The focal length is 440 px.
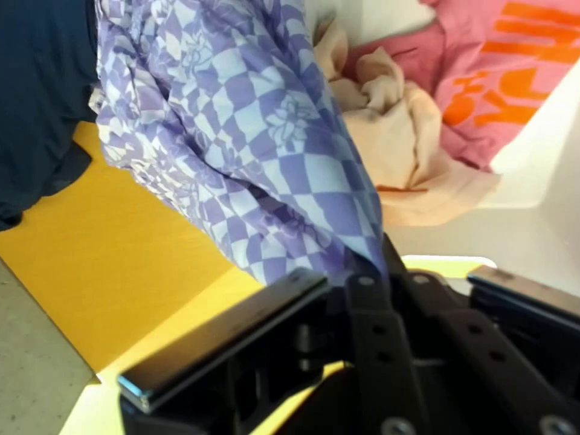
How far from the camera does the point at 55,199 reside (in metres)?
0.620

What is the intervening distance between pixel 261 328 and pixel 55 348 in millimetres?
808

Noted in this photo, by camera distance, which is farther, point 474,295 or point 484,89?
point 484,89

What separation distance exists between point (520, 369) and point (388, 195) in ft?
1.145

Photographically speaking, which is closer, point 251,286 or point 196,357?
point 196,357

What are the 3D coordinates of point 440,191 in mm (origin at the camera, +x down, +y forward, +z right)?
(-25, 418, 143)

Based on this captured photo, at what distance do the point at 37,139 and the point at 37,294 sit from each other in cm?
33.0

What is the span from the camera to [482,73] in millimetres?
434

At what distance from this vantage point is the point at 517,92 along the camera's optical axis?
0.448 meters

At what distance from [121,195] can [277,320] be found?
0.544 metres

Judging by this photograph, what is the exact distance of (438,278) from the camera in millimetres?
132

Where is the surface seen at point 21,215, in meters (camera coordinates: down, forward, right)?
(-0.003, 0.640, -0.385)

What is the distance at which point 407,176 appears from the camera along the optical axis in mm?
415

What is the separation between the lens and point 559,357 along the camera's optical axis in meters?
0.104

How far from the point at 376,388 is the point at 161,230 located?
582 mm

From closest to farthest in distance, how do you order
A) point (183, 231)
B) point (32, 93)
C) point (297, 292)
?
point (297, 292)
point (32, 93)
point (183, 231)

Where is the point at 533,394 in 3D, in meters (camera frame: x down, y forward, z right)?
(0.030, 0.075, 0.041)

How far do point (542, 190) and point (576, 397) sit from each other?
49.9cm

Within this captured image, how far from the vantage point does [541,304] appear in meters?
0.110

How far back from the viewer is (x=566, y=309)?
107mm

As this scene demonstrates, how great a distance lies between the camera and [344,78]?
0.449 m

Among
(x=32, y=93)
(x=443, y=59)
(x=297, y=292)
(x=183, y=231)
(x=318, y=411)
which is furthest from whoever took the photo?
(x=183, y=231)

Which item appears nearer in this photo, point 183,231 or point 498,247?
point 498,247
